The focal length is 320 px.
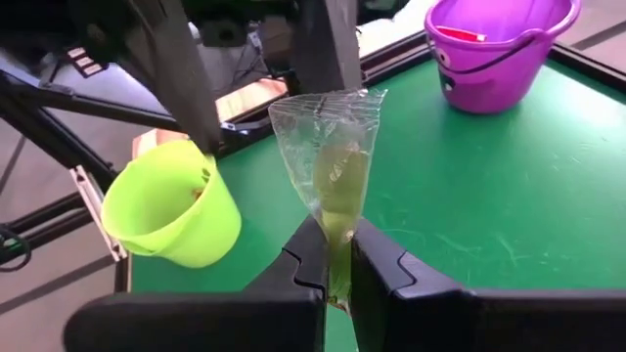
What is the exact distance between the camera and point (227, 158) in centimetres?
55.0

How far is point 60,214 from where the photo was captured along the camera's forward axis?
1.839ft

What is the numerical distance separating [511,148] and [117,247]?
0.578 m

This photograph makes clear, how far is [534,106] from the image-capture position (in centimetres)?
44.9

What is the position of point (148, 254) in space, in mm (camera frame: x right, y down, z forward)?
(-180, 88, 348)

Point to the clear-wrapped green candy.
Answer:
(333,167)

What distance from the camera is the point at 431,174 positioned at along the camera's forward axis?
423 millimetres

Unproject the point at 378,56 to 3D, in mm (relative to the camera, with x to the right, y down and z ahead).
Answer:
(125, -223, 597)

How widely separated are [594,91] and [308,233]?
54.3cm

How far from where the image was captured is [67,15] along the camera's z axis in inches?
4.99

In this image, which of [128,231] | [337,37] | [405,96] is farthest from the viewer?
[405,96]

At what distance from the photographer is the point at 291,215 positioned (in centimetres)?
44.0

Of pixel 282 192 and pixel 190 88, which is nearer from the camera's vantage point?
pixel 190 88

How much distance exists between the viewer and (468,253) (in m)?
0.346

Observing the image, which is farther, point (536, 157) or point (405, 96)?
point (405, 96)

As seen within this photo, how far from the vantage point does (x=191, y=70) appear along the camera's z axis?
0.093 m

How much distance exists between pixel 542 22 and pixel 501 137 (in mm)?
156

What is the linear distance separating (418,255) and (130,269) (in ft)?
1.295
